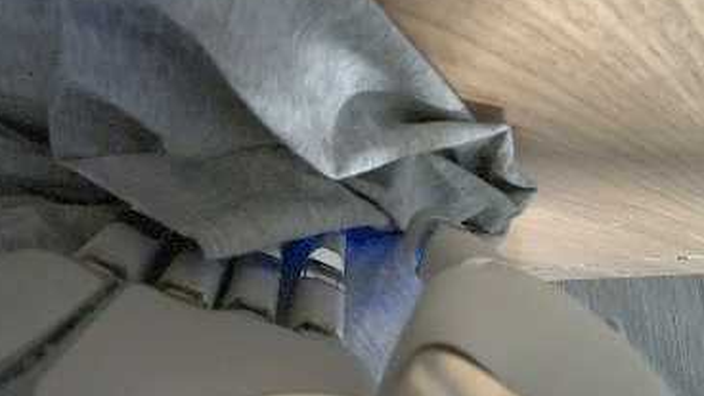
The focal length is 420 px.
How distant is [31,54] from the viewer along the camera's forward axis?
0.267 ft

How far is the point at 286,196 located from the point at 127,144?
0.132 ft

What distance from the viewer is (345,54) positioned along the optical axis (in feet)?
0.32

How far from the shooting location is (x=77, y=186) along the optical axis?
101 millimetres

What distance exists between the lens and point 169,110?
0.09m

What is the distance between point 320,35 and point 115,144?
5.3 centimetres

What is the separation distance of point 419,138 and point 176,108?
0.07 metres

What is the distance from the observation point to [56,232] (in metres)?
0.09

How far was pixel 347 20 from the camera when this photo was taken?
92mm

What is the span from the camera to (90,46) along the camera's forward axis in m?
0.08

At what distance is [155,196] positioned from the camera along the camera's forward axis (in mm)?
93

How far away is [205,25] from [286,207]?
0.04 meters

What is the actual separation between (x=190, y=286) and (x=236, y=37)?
0.05m

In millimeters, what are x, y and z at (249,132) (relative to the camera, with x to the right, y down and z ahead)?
(-26, -15, 102)

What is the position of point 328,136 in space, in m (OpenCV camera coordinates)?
(-0.007, -0.014, 0.106)

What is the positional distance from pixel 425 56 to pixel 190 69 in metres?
0.06

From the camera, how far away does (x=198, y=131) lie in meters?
0.10

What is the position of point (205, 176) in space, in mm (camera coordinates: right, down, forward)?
(-36, -5, 100)
